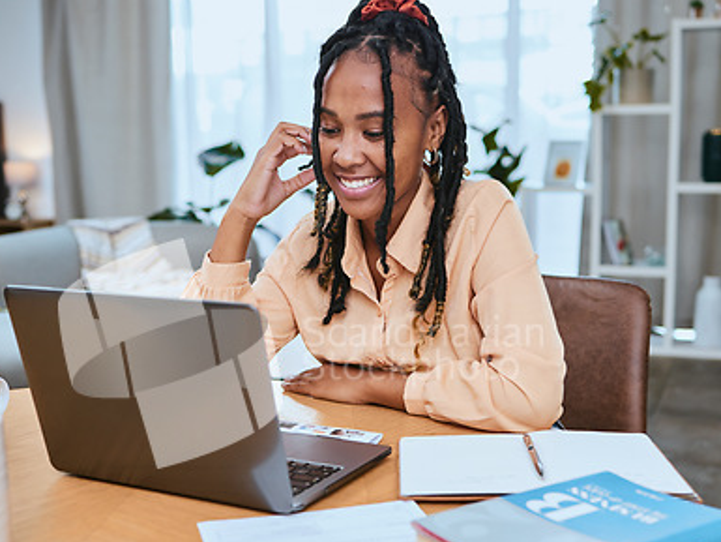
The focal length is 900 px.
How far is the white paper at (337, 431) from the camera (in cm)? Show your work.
Edges: (279, 424), (381, 439)
True size ≈ 12.7 cm
Size in the image = √((381 − 279)² + (439 − 424)²) = 103 px
Depth = focal length × true size / size in the image = 900 × 12.7 / 103 = 111.0 cm
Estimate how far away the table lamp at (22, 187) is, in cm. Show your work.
Edges: (23, 160), (23, 223)
True size ≈ 39.2 cm
Size in the image = 223 − 160 = 63 px
Depth = focal length × true size / size in the image = 900 × 39.2 / 63 = 560.0 cm
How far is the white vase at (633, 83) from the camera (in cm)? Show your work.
Edges: (635, 66), (635, 104)
True size ≈ 16.4 cm
Size in the image = 104 − 66 = 38 px
Depth = focal length × true size / size in the image = 900 × 16.4 / 38 = 388.4 cm
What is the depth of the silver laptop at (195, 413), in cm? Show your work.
Edges: (27, 384), (390, 448)
True size ≈ 35.0 cm
Size in the image = √((390 − 27)² + (448 − 384)²) = 369 px
Depth = focal length × true size / size in the image = 900 × 35.0 / 369 = 85.4 cm
